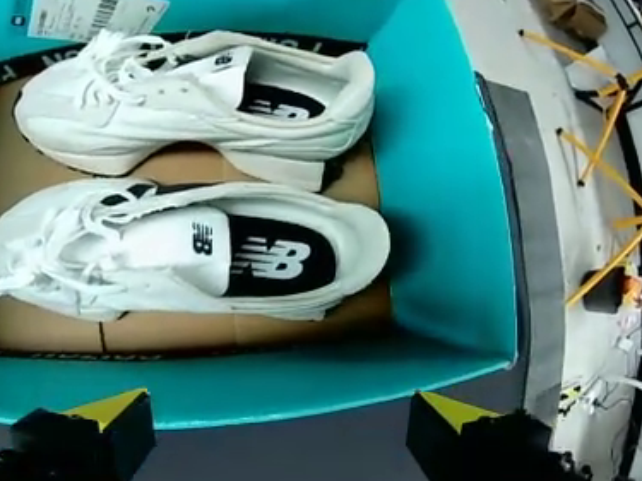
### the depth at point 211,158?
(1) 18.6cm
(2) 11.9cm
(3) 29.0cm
3

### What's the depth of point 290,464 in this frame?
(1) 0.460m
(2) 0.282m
2

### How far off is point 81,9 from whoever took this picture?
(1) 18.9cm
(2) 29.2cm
1

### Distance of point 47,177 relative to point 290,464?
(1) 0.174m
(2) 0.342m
2

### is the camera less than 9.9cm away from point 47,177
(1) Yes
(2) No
2

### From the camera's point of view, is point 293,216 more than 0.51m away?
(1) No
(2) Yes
1

